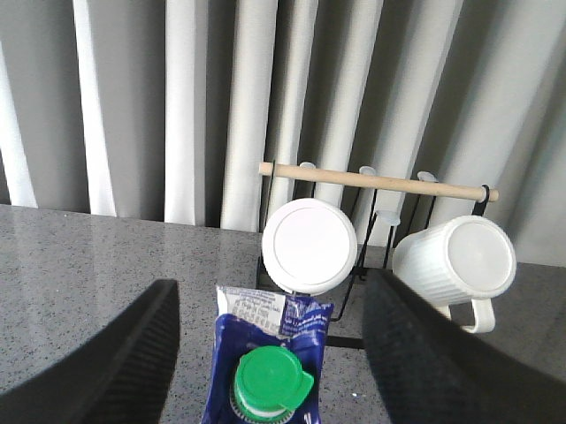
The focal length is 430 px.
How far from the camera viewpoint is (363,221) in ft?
2.002

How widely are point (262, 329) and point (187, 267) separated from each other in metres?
0.352

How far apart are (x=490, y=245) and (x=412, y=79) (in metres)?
0.227

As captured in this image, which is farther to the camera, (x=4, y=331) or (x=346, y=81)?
(x=346, y=81)

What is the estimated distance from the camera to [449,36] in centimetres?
49.1

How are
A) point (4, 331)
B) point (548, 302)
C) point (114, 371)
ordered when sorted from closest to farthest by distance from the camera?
point (114, 371)
point (4, 331)
point (548, 302)

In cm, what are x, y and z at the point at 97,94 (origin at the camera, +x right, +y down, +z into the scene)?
(-22.9, -12.0, 53.8)

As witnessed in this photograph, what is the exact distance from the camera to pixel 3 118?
0.563 m

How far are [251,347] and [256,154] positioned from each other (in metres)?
0.372

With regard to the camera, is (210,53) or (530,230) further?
(530,230)

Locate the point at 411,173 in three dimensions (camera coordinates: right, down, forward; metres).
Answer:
(0.180, -0.027, 0.611)

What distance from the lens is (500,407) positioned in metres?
0.061

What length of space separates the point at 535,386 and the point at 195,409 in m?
0.376

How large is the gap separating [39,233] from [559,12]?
679 millimetres

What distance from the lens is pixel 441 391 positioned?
0.242 feet

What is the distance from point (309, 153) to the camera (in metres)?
0.581

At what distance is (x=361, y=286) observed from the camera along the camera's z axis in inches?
21.86

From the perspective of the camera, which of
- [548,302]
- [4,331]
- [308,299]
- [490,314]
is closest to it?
[308,299]

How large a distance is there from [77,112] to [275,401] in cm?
54.1

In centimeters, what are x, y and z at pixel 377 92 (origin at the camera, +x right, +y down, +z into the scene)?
(11.9, -12.8, 55.5)

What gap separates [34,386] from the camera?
67mm

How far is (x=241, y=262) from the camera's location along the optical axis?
57.4 centimetres
